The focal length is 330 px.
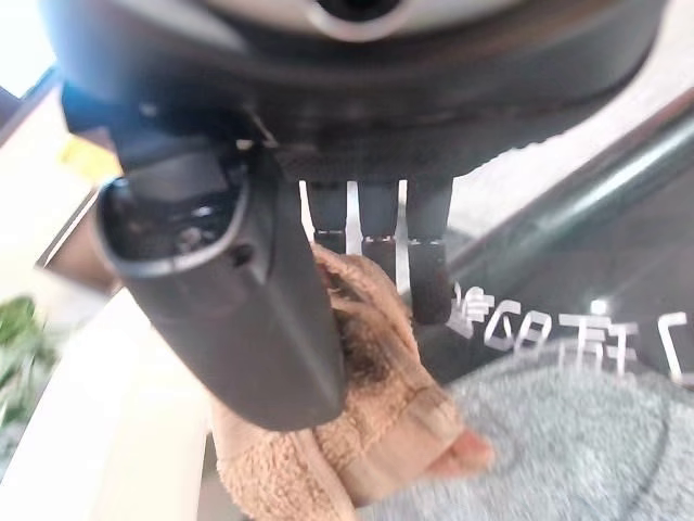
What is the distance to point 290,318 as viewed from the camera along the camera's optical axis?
0.206ft

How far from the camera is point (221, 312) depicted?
0.183 feet

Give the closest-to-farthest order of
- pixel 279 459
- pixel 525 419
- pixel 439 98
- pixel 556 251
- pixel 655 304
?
pixel 439 98
pixel 279 459
pixel 655 304
pixel 556 251
pixel 525 419

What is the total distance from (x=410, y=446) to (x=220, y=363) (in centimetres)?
6.6

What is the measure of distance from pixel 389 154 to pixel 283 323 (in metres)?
0.038

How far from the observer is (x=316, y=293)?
0.231ft

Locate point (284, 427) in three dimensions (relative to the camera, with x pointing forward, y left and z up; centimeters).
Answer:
(8.3, 1.6, -4.0)

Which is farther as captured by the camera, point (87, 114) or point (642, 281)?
point (642, 281)

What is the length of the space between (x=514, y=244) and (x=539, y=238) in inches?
0.45

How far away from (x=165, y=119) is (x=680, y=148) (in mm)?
201

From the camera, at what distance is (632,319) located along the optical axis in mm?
129

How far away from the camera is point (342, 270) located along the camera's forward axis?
0.329 feet

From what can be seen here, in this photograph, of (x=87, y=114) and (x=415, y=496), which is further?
(x=415, y=496)

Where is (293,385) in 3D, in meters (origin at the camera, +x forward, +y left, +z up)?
(0.074, 0.012, -0.026)

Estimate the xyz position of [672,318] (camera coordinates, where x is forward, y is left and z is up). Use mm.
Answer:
(123, -125, -18)

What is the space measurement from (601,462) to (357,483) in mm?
397

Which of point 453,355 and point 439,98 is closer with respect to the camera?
point 439,98

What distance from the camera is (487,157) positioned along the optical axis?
0.211ft

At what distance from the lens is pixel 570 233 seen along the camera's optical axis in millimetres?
155

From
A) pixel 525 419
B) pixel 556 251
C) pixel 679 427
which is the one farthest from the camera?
pixel 525 419

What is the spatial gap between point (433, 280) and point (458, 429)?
48 mm

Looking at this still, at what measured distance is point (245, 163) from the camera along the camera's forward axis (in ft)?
0.177

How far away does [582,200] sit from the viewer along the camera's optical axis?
0.156m
